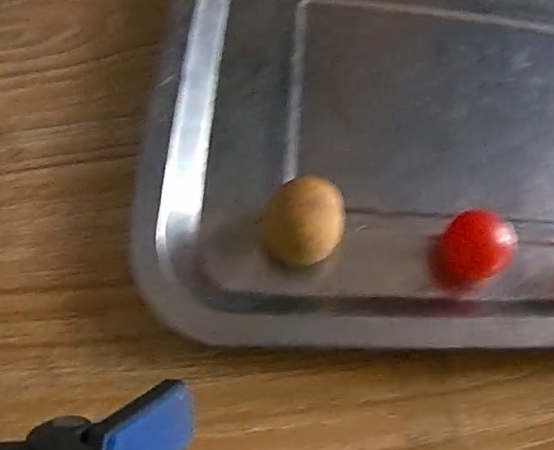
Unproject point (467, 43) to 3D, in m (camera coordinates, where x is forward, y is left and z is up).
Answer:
(0.247, -0.082, 0.081)

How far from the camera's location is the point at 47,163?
0.734 ft

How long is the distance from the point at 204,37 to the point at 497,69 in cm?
12.5

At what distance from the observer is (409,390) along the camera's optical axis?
19.4 centimetres

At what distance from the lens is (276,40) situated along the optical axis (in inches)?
9.65

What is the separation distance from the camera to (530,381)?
194 mm

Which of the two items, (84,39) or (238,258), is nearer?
(238,258)

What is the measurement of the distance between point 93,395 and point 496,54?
0.214m

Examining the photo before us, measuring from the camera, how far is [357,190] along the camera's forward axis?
222 mm

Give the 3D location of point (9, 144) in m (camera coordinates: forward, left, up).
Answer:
(0.227, 0.110, 0.033)

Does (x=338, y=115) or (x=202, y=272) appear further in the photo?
(x=338, y=115)

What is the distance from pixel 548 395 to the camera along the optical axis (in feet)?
0.632

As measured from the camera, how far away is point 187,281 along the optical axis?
200 mm

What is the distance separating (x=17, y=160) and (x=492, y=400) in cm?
20.0

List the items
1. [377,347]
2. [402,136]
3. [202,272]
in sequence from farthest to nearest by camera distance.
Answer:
[402,136], [202,272], [377,347]

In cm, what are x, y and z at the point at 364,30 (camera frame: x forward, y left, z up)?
(24.8, -3.6, 8.4)

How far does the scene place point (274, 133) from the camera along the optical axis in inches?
9.04

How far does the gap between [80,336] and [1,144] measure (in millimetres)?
88

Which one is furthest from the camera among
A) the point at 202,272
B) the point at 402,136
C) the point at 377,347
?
the point at 402,136

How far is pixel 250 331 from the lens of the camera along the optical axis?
0.618 ft

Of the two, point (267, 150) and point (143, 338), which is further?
point (267, 150)

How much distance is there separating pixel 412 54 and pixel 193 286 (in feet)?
0.435

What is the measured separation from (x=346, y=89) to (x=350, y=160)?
32 mm
